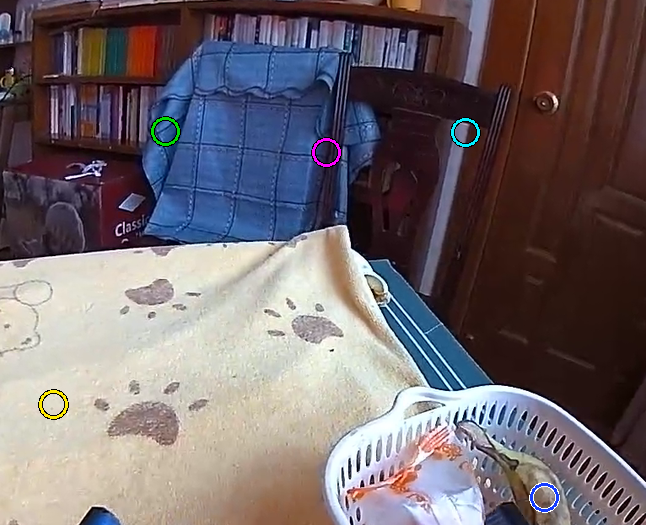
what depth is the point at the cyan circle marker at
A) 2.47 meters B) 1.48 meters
B)

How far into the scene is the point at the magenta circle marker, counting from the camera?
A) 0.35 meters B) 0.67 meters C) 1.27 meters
C)

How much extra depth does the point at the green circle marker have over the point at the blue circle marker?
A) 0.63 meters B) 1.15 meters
B)

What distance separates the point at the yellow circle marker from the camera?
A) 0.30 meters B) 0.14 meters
A)

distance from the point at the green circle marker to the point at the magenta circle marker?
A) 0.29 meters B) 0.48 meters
B)

